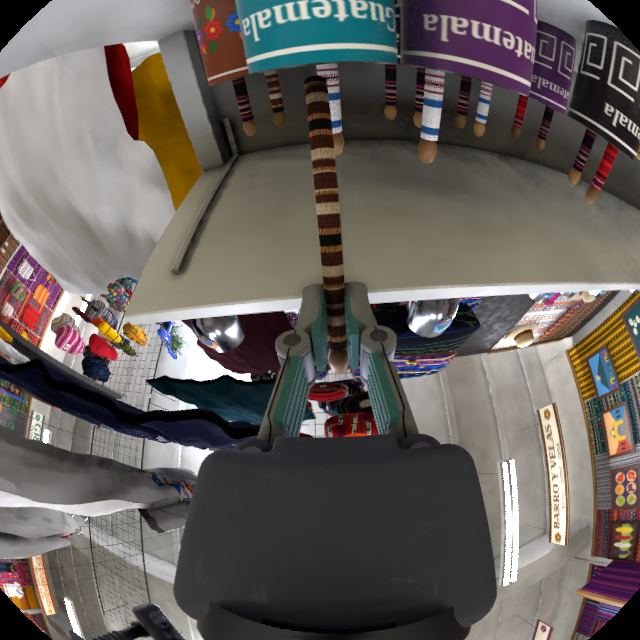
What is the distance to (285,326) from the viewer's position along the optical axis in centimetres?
101.8

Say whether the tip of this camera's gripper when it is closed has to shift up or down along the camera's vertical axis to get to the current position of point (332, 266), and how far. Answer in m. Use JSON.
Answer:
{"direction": "up", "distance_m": 0.024}

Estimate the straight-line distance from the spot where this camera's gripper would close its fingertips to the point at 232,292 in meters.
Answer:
0.089

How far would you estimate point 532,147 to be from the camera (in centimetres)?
28.3

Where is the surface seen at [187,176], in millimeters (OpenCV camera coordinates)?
(-286, -310, 429)

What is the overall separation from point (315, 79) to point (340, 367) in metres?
0.158

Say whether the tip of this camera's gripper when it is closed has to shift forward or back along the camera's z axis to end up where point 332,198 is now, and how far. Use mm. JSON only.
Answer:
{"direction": "back", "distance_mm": 28}

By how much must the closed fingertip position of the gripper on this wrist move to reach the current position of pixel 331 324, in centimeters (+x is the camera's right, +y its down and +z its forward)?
(-0.2, 0.5, 0.0)

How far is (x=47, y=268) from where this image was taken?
32.0cm

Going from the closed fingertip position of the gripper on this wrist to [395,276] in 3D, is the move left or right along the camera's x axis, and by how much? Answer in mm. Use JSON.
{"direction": "right", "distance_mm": 46}

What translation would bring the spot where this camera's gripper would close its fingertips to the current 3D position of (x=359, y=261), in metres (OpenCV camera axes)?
(0.021, -0.042, 0.049)

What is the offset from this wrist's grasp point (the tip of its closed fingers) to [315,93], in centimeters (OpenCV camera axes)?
(-1.1, -10.5, -5.1)

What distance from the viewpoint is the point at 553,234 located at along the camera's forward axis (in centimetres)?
19.2

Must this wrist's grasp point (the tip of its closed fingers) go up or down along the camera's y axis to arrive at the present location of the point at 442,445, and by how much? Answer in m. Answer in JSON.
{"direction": "down", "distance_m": 0.033}

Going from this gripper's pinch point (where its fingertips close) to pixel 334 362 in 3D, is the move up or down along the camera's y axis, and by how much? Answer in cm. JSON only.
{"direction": "down", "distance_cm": 2.7}

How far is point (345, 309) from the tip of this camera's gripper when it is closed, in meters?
0.007

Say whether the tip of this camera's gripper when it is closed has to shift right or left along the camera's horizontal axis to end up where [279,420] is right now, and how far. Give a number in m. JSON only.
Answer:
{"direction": "left", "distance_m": 0.022}

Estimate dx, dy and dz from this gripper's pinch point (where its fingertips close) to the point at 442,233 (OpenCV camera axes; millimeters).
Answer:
(100, -74, 60)
